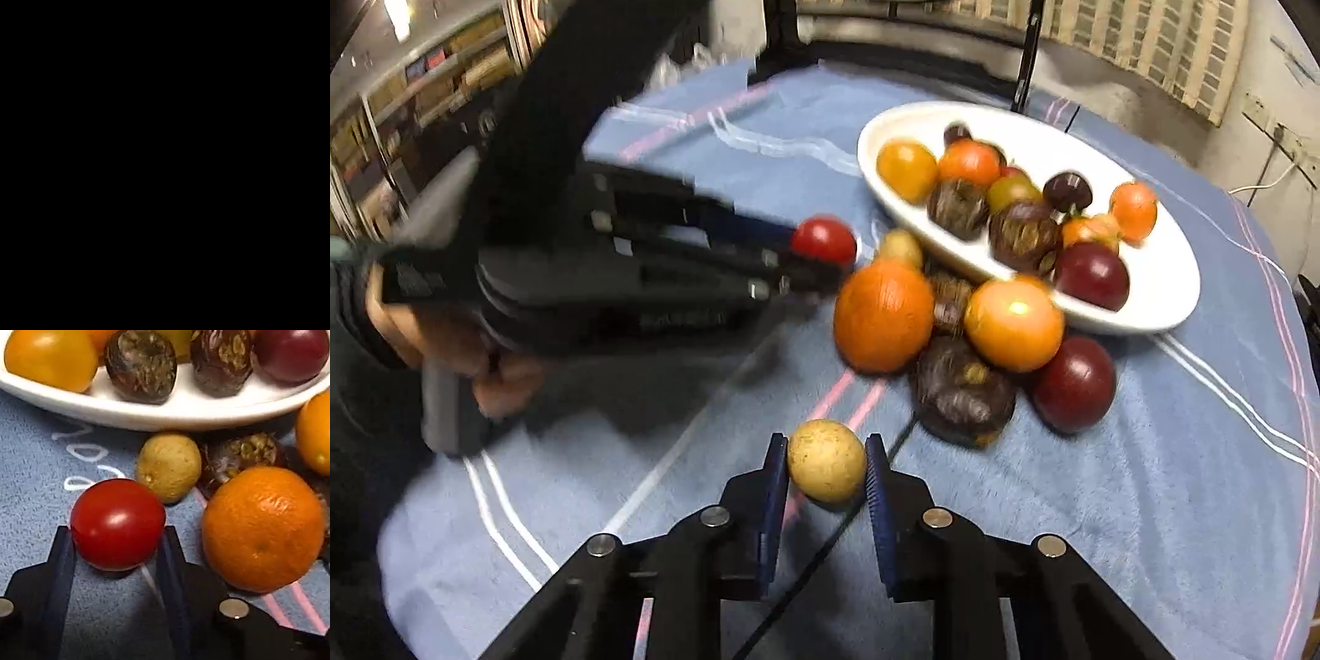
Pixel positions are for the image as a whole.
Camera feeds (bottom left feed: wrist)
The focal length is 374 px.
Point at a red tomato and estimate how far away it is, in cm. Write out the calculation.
Location: (118, 524)
Endpoints: (85, 561), (147, 489)
Size in the image = sqrt((147 - 85)^2 + (561 - 489)^2) = 95 px
Real size: about 3.0 cm
Distance from the camera = focal length * real size / size in the image = 374 * 3.0 / 95 = 11.8 cm
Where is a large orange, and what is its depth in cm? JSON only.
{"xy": [262, 527], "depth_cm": 10.6}
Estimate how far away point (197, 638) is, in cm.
7.2
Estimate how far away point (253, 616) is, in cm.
7.4
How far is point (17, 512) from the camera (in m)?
0.141
